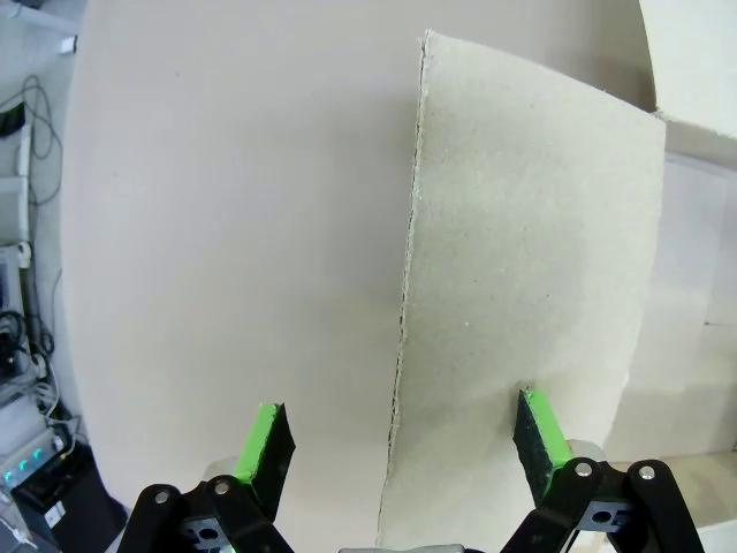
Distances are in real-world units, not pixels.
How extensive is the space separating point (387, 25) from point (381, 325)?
209 millimetres

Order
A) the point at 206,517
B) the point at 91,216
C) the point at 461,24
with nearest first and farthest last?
the point at 206,517
the point at 461,24
the point at 91,216

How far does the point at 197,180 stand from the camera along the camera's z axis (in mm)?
281

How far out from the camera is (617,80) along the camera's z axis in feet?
0.747

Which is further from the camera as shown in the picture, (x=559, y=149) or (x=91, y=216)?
(x=91, y=216)

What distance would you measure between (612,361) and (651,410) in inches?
8.13

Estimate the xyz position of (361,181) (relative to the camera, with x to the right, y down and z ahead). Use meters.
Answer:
(-0.011, -0.077, 0.269)

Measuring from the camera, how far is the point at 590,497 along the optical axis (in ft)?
0.267

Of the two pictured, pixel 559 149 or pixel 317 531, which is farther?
pixel 317 531

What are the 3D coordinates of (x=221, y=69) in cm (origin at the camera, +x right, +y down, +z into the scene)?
(-11.3, -16.6, 25.7)

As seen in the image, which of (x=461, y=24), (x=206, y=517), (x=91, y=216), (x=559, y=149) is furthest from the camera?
(x=91, y=216)

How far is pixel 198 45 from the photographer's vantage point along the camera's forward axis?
0.253 m

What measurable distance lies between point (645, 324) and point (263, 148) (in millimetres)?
306

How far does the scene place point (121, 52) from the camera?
259mm

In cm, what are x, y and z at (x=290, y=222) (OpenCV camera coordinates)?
(-6.0, -5.2, 28.2)

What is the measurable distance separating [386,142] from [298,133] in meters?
0.060

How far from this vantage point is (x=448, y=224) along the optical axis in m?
0.123

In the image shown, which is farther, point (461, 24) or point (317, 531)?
point (317, 531)

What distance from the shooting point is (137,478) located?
14.79 inches

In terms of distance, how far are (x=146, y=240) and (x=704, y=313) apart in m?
0.449

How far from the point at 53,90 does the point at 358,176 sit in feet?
5.669

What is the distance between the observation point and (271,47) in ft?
0.819

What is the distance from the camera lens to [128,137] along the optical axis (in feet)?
0.912
